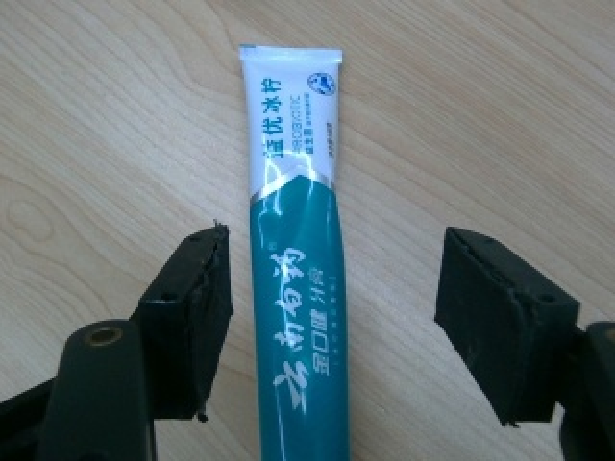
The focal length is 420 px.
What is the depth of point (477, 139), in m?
0.185
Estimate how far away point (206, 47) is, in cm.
19.8
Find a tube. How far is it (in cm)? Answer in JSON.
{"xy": [289, 73], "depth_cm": 17.6}
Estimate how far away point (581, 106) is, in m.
0.188
